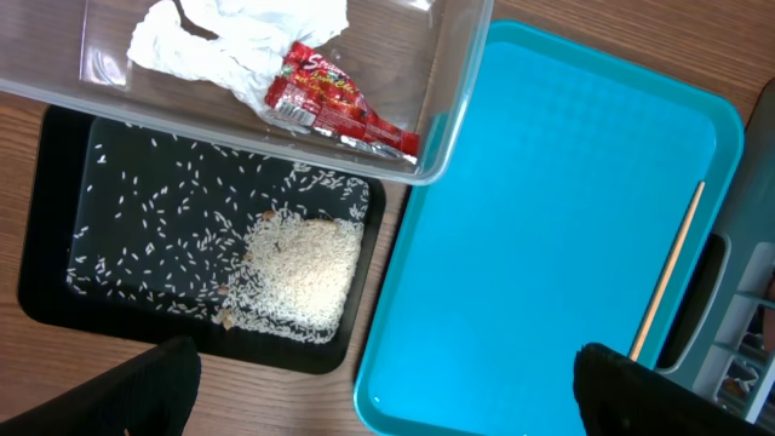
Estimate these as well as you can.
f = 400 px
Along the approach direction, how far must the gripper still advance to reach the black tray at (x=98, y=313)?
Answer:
207 mm along the approach axis.
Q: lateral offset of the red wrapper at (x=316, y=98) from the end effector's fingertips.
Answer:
60 mm left, roughly.
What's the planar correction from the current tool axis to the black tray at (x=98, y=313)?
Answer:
It's 262 mm left and 159 mm down in the gripper's frame.
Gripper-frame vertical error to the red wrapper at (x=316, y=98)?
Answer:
Estimate: 19 mm up.
